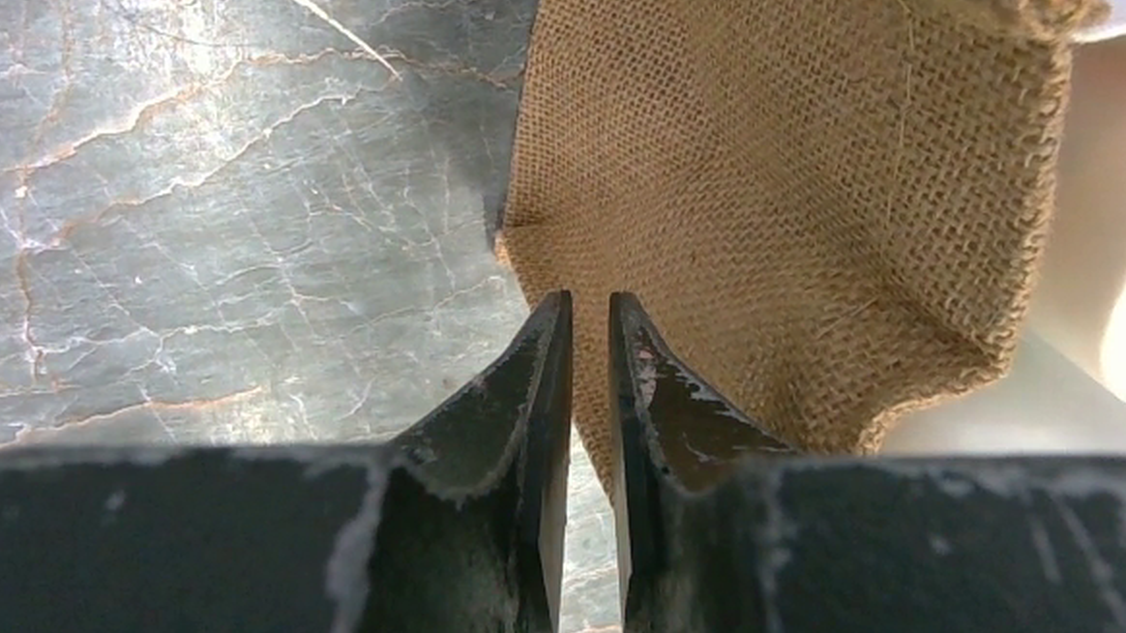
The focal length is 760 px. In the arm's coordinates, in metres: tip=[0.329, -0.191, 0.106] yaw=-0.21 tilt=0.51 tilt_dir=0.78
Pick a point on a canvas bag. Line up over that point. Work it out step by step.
Canvas bag: pixel (788, 130)
Spot straight below the gripper: (500, 139)
Error right in the picture ≈ 0.036 m
Error up in the picture ≈ 0.035 m
Picture right, in the arm's axes = (cos(yaw), sin(yaw)) = (cos(-0.21), sin(-0.21)) = (0.978, -0.208)
Picture up, in the arm's axes = (-sin(yaw), cos(yaw)) = (0.208, 0.978)
Move = error right × picture right + error up × picture up = 0.036 × (0.978, -0.208) + 0.035 × (0.208, 0.978) = (0.042, 0.027) m
Goal = tip + move = (0.329, -0.191) + (0.042, 0.027) = (0.371, -0.164) m
Distance to move = √(0.042² + 0.027²) = 0.050 m
Lined up to begin with (within 0.02 m)? 0.050 ≥ 0.02, so no
